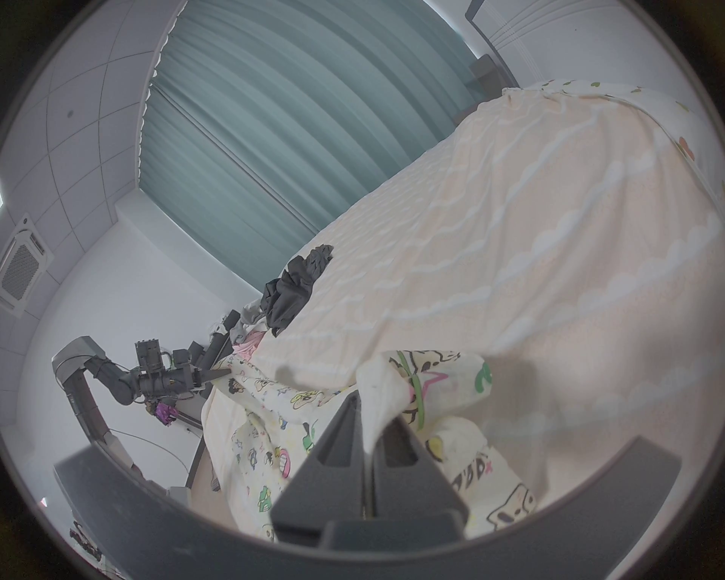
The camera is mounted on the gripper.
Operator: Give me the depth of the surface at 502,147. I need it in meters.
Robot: 0.190 meters or so.
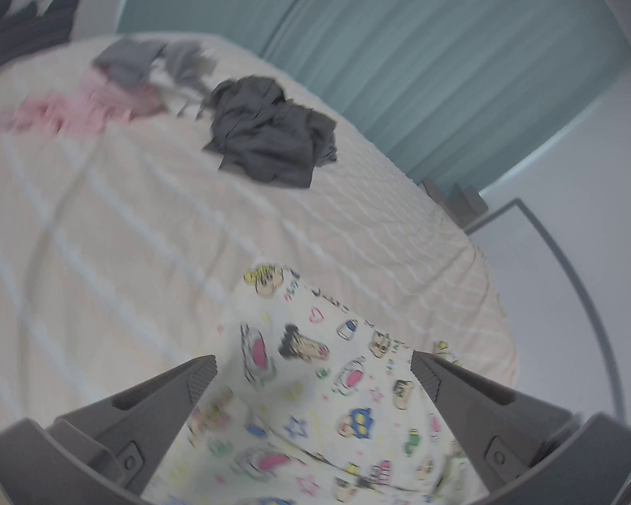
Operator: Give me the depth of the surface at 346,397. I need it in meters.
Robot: 0.228 meters or so.
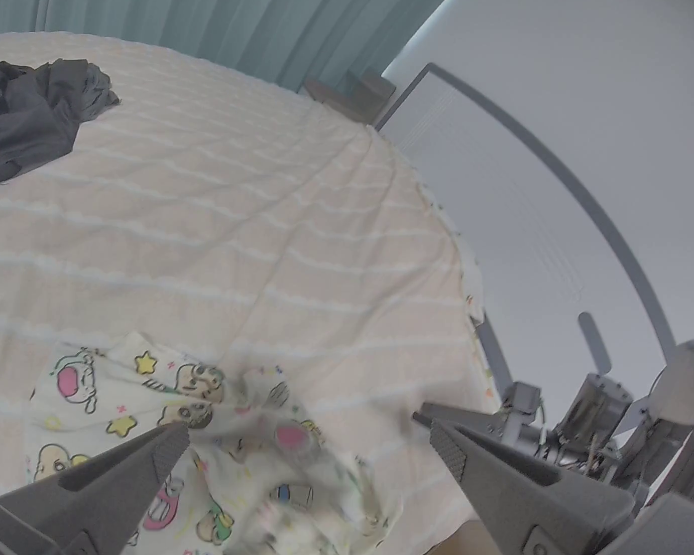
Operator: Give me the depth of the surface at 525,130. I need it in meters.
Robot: 0.705 meters or so.
